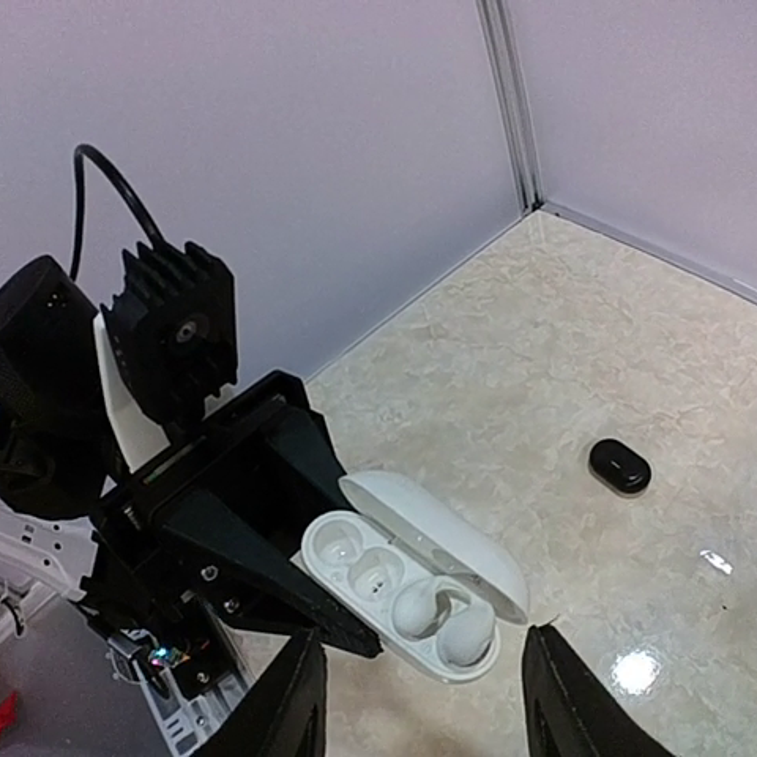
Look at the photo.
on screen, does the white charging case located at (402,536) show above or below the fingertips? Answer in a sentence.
The white charging case located at (402,536) appears above the fingertips in the picture.
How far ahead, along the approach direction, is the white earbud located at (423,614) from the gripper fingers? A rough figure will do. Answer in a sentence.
Only counting the approach direction, the white earbud located at (423,614) is forward of the fingertip plane by 3 centimetres.
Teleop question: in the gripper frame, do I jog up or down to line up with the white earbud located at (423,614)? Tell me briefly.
Go down.
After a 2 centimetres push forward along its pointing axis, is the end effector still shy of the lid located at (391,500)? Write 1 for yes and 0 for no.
1
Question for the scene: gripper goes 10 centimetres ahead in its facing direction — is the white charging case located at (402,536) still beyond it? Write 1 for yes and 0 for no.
0
